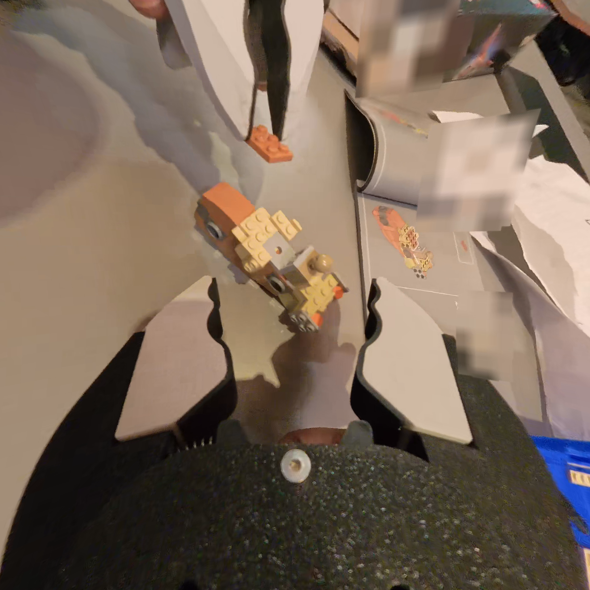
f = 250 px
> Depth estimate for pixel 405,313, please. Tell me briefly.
98 millimeters from the camera.
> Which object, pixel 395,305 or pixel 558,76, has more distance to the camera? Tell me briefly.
Pixel 558,76, I'd say.
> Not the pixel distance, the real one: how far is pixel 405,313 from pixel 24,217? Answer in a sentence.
That's roughly 213 millimeters.
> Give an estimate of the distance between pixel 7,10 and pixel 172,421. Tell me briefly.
Best guess: 333 millimeters.
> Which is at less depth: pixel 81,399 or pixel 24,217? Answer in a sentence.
Pixel 81,399 is closest.
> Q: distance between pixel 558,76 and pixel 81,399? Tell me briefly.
approx 3115 millimeters
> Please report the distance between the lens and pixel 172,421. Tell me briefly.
About 61 millimeters.
